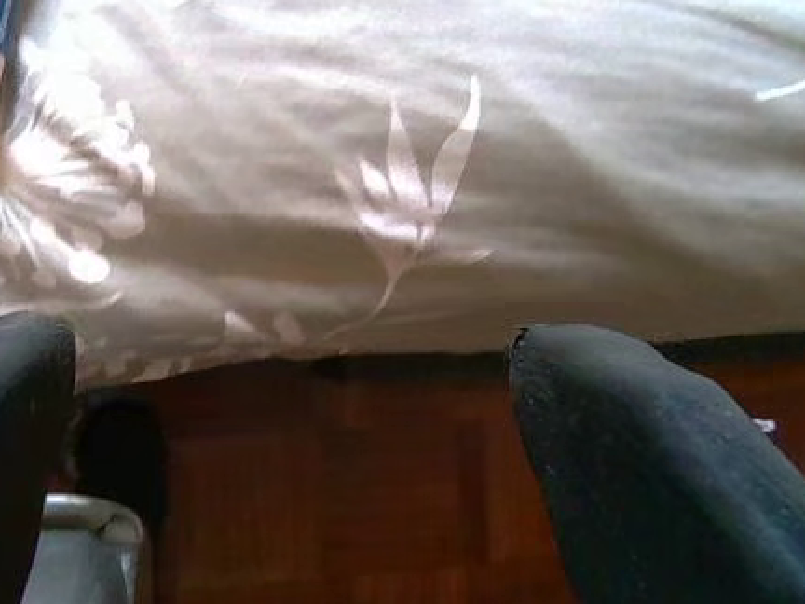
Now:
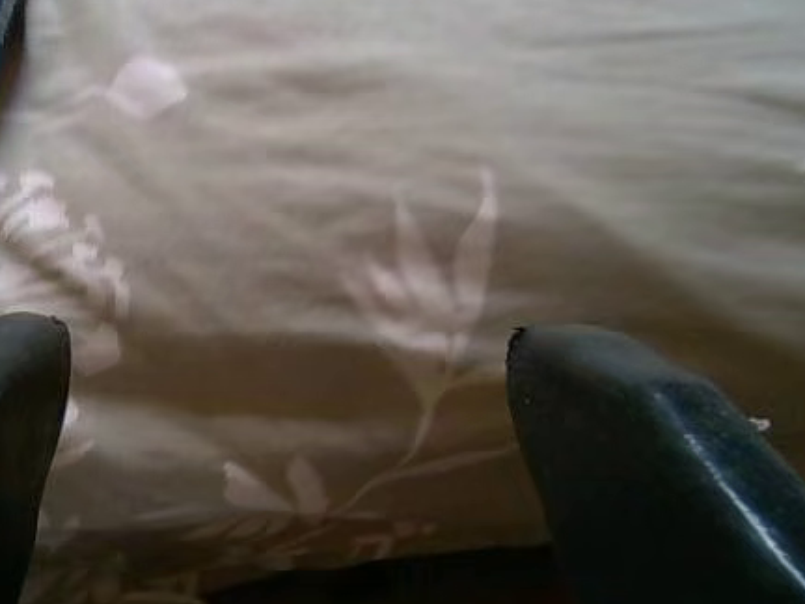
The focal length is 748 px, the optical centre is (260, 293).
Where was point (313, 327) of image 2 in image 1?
[308, 212]
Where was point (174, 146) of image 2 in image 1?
[197, 38]
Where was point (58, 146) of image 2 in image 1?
[92, 25]
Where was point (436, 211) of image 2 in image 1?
[425, 119]
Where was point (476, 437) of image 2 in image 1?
[432, 299]
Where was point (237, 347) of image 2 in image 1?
[243, 224]
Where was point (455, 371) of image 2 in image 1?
[420, 254]
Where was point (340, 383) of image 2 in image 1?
[326, 256]
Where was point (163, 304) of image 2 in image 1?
[182, 186]
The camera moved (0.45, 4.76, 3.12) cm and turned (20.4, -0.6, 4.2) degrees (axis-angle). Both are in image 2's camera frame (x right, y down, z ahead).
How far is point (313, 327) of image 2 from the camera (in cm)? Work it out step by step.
In image 1: (308, 212)
Lens distortion: small
With the camera's turn undone = (308, 212) rotated by (-20.4, 0.6, -4.2) degrees = (321, 479)
Disparity in y = 479 - 327 = 152 px
Pixels from centre = 479 - 293 = 186 px
Depth = (focal length * move down - pixels from centre * move ahead) / disparity = (748 * 4.76 - 186 * 3.12) / 152 = (3560.48 - 580.32) / 152 = 2980.16 / 152 = 19.6 cm
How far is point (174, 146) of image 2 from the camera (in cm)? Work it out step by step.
In image 1: (197, 38)
Lens distortion: small
With the camera's turn undone = (197, 38) rotated by (-20.4, 0.6, -4.2) degrees = (200, 318)
Disparity in y = 318 - 146 = 172 px
Pixels from centre = 318 - 293 = 25 px
Depth = (focal length * move down - pixels from centre * move ahead) / disparity = (748 * 4.76 - 25 * 3.12) / 172 = (3560.48 - 78) / 172 = 3482.48 / 172 = 20.2 cm
